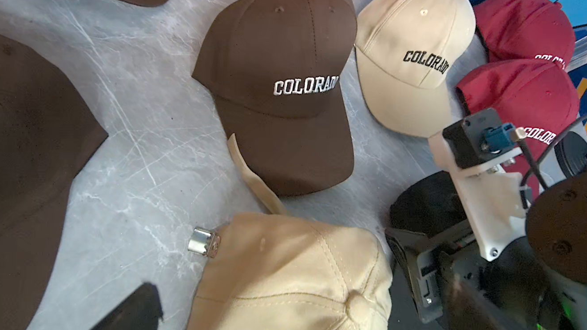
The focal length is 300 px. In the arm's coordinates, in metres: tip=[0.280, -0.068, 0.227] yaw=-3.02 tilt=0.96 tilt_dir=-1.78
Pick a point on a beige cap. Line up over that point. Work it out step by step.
Beige cap: at (417, 22)
Where the gripper would land: (214, 281)
Gap right in the picture: about 0.224 m
Gap up in the picture: about 0.292 m
Picture right, in the arm's axes = (cos(yaw), sin(yaw)) = (cos(-3.02), sin(-3.02)) = (-0.993, -0.121)
Picture up, in the arm's axes = (-sin(yaw), cos(yaw)) = (0.121, -0.993)
Move = gap right * picture right + gap up * picture up = 0.224 * (-0.993, -0.121) + 0.292 * (0.121, -0.993) = (-0.187, -0.317) m
New position = tip + move = (0.280, -0.068) + (-0.187, -0.317) = (0.093, -0.385) m
Distance to move = sqrt((-0.187)^2 + (-0.317)^2) = 0.368 m
Lined up to begin with (within 0.02 m)? 0.368 >= 0.02, so no
